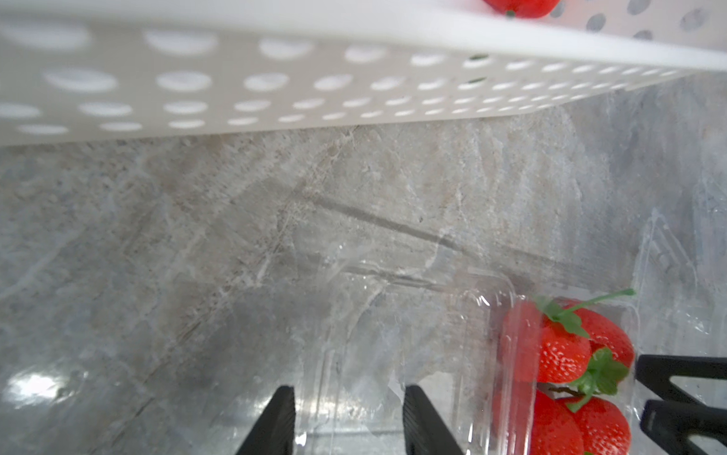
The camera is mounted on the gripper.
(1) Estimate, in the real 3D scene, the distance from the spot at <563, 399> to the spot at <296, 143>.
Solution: 18.0 cm
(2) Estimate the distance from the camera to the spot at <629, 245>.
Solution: 25.0 cm
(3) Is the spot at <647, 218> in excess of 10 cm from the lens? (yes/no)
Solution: yes
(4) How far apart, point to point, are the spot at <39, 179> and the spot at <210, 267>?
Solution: 5.1 cm
